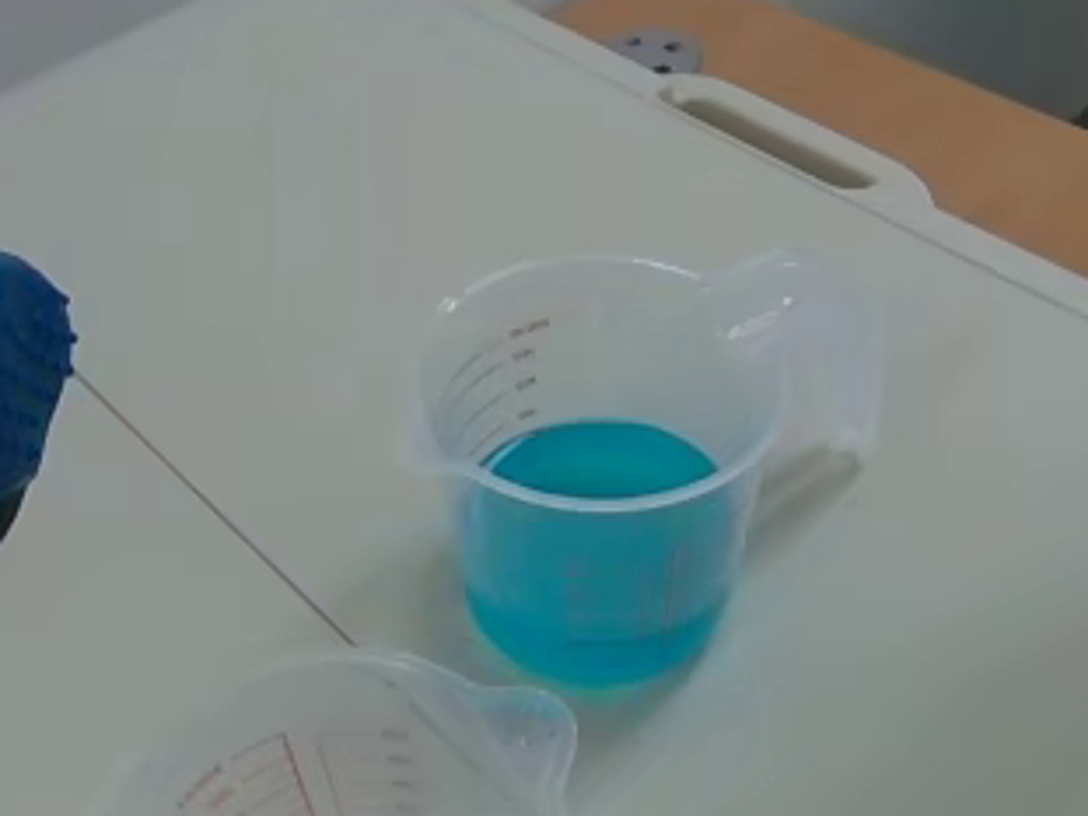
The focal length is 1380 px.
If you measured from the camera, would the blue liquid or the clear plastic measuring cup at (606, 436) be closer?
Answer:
the blue liquid
